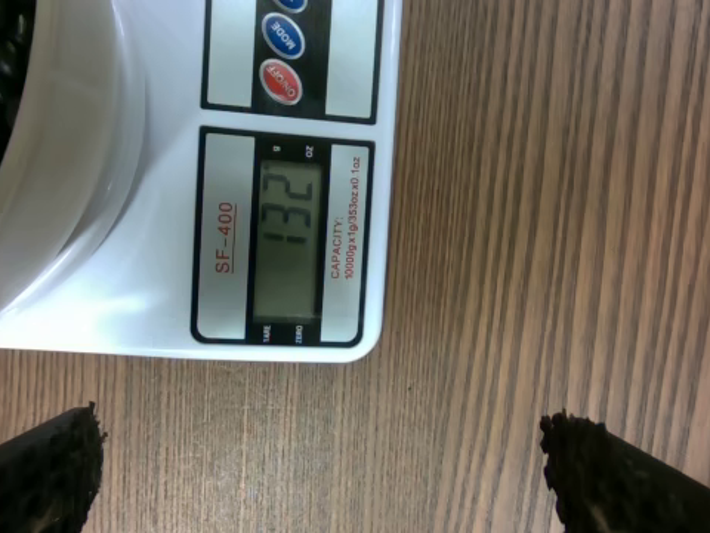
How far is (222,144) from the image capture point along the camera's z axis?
0.148 m

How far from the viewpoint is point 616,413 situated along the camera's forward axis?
0.612ft

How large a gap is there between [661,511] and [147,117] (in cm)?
15.4

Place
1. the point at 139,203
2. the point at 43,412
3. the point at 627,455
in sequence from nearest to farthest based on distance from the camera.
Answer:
the point at 627,455, the point at 139,203, the point at 43,412

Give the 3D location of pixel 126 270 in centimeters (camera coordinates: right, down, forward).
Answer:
(-7.2, 0.1, 14.7)

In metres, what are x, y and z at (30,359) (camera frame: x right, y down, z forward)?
(-0.118, 0.034, 0.169)

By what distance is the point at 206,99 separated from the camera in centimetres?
14.6

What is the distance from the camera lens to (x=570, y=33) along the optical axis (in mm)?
175

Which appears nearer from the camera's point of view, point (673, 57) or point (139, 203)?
point (139, 203)

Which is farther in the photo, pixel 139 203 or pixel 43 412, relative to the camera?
pixel 43 412

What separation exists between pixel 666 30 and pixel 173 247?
0.623 feet

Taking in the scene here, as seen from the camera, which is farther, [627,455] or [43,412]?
[43,412]

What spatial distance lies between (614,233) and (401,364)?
9.3cm

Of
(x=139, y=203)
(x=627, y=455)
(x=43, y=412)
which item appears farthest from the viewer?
(x=43, y=412)

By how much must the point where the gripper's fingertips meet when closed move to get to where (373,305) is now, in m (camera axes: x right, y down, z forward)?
(0.011, -0.021, 0.066)

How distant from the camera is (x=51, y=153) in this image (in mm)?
77

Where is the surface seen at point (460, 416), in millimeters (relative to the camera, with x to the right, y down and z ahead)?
(40, 56, 182)

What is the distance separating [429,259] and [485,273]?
2.2cm

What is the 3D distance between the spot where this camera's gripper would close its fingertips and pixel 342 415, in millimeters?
86

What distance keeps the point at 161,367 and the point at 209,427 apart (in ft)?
0.092

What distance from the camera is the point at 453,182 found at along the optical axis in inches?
6.91

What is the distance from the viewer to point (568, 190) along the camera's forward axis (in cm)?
17.9

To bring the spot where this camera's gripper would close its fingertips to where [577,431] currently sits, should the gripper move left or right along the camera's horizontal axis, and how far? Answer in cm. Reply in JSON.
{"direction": "right", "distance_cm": 4.7}

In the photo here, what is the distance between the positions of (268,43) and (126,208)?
0.222ft

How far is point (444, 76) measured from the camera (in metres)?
0.173

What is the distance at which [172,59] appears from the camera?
0.472ft

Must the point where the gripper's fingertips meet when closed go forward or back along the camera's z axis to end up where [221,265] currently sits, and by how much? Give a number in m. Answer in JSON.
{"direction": "forward", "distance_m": 0.056}
